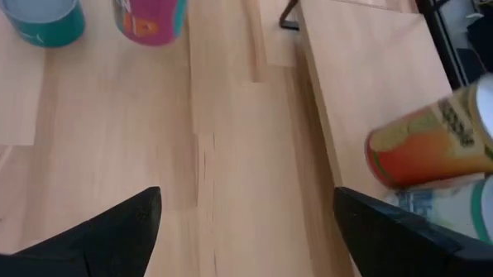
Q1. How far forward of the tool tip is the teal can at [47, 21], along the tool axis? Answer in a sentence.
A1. The teal can at [47, 21] lies ahead of the gripper tips, along the gripper axis, by 15.7 cm.

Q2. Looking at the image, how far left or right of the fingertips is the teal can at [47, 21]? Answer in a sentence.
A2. I need to move sideways to line up with the teal can at [47, 21], and the move is 16.5 cm to the left.

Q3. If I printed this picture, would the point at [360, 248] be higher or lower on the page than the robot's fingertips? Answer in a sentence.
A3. In the picture, the point at [360, 248] appears lower than the robot's fingertips.

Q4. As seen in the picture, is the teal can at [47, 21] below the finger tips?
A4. No.

